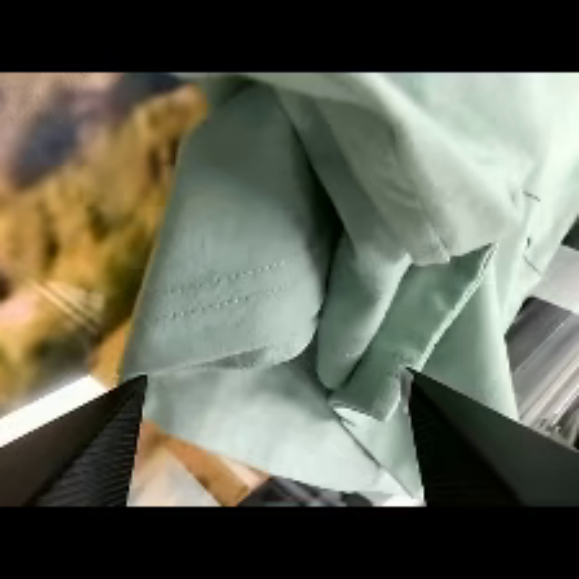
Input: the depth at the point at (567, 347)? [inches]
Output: 21.3
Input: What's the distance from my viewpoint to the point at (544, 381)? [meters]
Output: 0.529
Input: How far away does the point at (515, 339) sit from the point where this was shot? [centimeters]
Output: 44.5
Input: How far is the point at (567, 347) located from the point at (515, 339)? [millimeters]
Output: 126
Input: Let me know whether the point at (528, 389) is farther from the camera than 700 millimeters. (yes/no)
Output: no
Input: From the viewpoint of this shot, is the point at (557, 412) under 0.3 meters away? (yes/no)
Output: no
